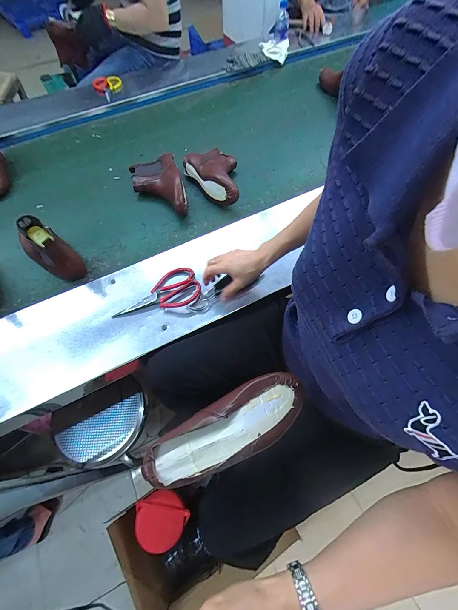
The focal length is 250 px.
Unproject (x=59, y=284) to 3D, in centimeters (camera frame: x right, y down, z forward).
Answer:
(-42.9, -5.1, 63.2)

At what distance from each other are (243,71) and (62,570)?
2.025 m

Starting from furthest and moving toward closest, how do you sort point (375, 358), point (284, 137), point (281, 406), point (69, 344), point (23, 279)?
point (284, 137) > point (23, 279) > point (69, 344) > point (281, 406) > point (375, 358)

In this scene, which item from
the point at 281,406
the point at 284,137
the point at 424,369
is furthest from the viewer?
the point at 284,137

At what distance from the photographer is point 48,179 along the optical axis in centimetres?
79.3

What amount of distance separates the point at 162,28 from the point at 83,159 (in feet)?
1.875

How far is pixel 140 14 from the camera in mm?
809

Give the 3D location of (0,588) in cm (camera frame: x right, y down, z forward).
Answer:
(-82.0, 102.0, 89.8)

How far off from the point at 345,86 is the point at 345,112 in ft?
0.060

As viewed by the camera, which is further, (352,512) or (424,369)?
(352,512)

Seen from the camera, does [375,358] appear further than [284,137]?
No

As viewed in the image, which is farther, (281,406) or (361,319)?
(281,406)

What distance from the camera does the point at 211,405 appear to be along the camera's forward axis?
0.371 metres

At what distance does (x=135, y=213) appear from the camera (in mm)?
732

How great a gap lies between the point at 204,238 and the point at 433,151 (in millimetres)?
538

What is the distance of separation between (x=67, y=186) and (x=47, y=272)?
0.328 meters

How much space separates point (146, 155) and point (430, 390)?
1009 millimetres

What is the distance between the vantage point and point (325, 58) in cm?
100.6

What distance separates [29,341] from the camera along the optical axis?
543mm

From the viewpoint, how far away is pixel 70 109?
890 mm

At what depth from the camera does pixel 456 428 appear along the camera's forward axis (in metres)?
0.168

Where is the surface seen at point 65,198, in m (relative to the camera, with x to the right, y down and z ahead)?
(-0.506, -0.330, 0.773)

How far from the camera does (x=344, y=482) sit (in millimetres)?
438
